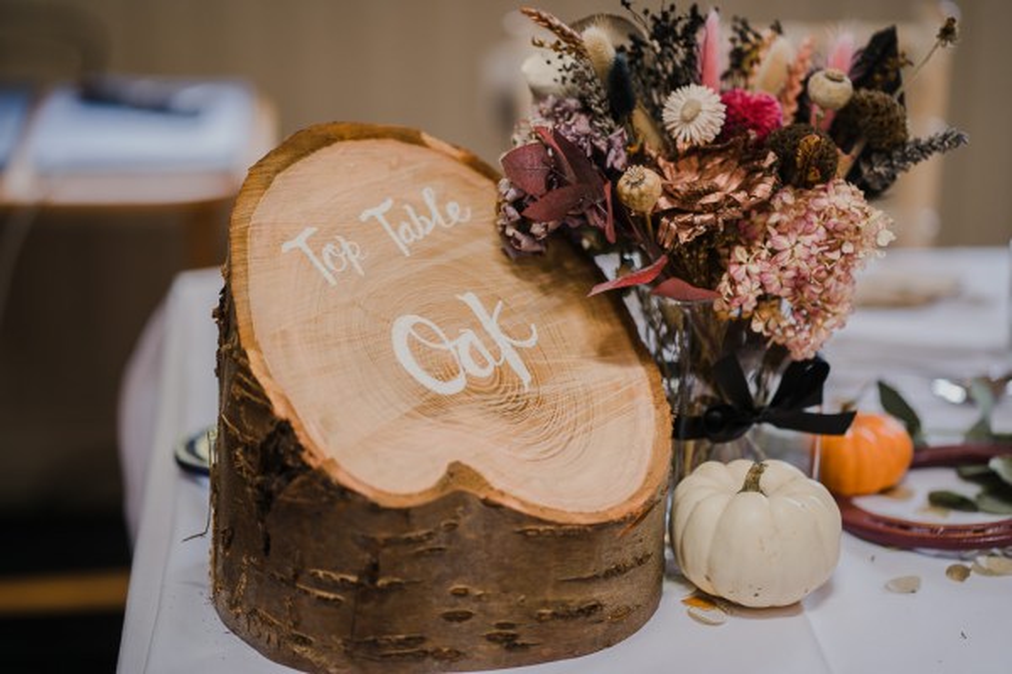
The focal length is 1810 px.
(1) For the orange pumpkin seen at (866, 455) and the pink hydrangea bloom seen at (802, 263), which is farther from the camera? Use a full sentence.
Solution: As for the orange pumpkin seen at (866, 455) and the pink hydrangea bloom seen at (802, 263), the farther away is the orange pumpkin.
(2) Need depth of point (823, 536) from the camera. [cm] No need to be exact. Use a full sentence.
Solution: By my estimate, point (823, 536) is 96 centimetres from the camera.
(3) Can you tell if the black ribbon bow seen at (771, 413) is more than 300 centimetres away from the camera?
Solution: No.
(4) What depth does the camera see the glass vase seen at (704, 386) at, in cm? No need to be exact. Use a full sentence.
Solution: The range from the camera to the glass vase seen at (704, 386) is 103 centimetres.
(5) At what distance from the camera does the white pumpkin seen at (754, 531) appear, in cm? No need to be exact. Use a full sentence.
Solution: Along the camera's viewing axis, the white pumpkin seen at (754, 531) is 94 centimetres out.
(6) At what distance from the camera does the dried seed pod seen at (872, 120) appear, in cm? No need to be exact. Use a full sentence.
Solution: From where the picture was taken, the dried seed pod seen at (872, 120) is about 100 centimetres away.
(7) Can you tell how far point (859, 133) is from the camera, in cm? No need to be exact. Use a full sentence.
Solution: In this image, the depth of point (859, 133) is roughly 102 centimetres.
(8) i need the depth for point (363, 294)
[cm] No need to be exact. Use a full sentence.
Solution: Point (363, 294) appears at a camera distance of 96 centimetres.
